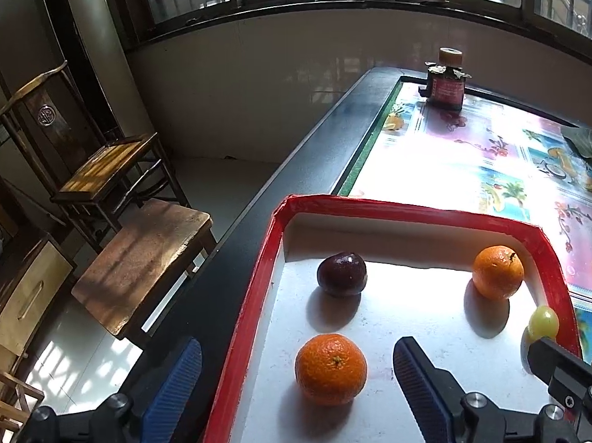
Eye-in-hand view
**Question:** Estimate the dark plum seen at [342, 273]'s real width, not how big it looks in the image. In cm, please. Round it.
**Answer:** 3 centimeters

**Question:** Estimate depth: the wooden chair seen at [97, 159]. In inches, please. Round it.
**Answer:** The wooden chair seen at [97, 159] sits about 42 inches away.

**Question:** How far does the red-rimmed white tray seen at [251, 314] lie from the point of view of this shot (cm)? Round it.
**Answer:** The depth is 16 centimeters.

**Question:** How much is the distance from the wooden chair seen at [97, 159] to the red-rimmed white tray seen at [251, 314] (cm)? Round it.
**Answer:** It's about 135 centimeters.

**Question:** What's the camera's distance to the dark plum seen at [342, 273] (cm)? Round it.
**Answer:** The camera is 17 centimeters from the dark plum seen at [342, 273].

